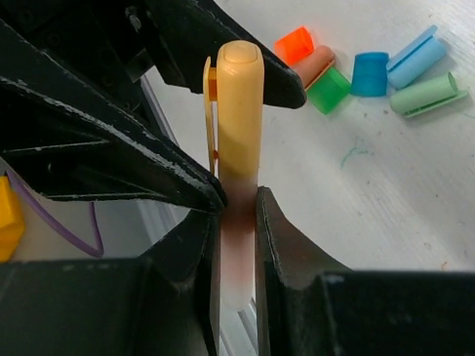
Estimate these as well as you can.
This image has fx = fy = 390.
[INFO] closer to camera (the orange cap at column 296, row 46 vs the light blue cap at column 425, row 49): the light blue cap
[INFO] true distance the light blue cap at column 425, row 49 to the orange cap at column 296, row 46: 11 centimetres
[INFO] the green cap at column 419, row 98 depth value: 24 centimetres
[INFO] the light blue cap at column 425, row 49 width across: 2 centimetres
